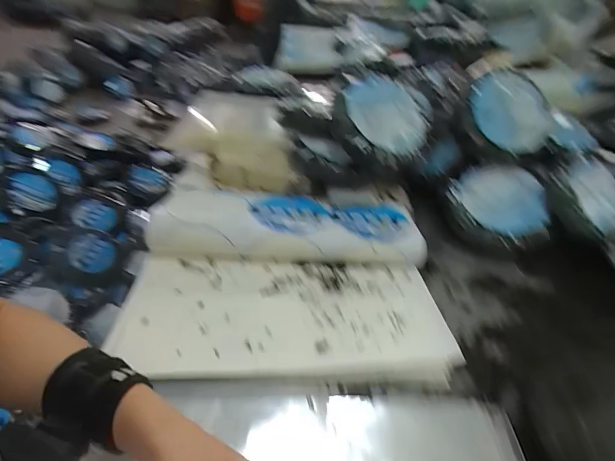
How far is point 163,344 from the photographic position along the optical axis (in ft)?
1.482

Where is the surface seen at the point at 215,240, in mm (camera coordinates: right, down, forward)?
(-145, 17, 563)

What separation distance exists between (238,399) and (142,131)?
218.5 centimetres

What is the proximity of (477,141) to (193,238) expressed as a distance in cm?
54.6

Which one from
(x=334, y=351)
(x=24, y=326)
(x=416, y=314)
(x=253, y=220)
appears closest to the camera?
(x=24, y=326)

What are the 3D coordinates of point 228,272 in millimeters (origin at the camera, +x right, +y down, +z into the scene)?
(-124, 67, 556)

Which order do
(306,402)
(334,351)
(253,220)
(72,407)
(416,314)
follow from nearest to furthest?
(72,407) < (306,402) < (334,351) < (416,314) < (253,220)

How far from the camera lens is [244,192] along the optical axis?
69.8cm

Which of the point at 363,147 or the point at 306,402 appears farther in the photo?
the point at 363,147

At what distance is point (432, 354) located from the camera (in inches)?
17.40

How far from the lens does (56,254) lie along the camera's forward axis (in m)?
1.104

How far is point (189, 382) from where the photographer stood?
0.415 meters

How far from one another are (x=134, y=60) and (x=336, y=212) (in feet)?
7.673

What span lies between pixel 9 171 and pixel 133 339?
1129mm

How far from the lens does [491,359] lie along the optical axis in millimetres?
472

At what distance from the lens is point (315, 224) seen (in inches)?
22.64

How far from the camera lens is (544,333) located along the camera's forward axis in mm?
485

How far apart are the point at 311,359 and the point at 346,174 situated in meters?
0.347

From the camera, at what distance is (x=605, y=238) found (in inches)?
22.40

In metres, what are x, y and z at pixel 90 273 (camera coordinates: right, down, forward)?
(-0.694, 0.137, 1.141)

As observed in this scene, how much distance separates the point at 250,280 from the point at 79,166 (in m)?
1.168

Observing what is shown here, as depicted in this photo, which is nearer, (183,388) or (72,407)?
(72,407)

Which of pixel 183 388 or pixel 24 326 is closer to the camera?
pixel 24 326
